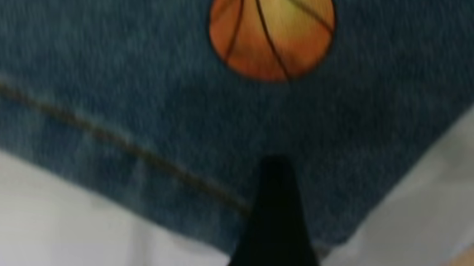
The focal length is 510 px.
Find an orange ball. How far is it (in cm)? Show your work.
Pixel: (272, 23)
Endpoints: (210, 19), (334, 19)
Span in the image = 334 - 210 = 124 px
Real span: about 2.5 cm
Depth = focal length * real span / span in the image = 510 * 2.5 / 124 = 10.3 cm
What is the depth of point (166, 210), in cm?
11.7
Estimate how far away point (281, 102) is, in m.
0.11
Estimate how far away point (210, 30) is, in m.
0.10
